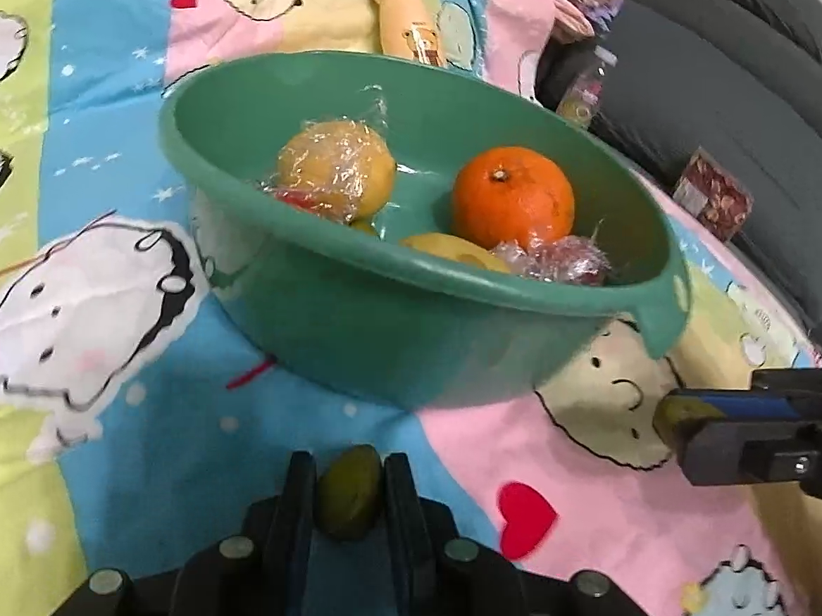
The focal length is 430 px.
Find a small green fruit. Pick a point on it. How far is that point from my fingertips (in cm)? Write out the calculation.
Where the fingertips would meet: pixel (354, 470), depth ≈ 13.1 cm
Small green fruit: pixel (349, 491), depth ≈ 11.0 cm
Forward = object depth - fingertip depth = 11.0 - 13.1 = -2.1 cm
Right of the fingertips ≈ -0.1 cm
Down from the fingertips ≈ 0.0 cm
Total distance = sqrt(forward^2 + right^2 + down^2) = sqrt((-2.1)^2 + (-0.1)^2 + 0.0^2) = 2.1 cm
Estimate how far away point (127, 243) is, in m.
0.178
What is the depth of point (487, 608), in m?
0.062
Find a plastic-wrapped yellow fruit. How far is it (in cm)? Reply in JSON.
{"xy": [339, 169], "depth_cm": 17.1}
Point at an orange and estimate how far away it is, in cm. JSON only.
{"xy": [513, 200], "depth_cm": 18.0}
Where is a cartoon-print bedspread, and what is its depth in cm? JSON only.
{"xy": [0, 291], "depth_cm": 14.8}
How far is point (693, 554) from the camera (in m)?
0.121
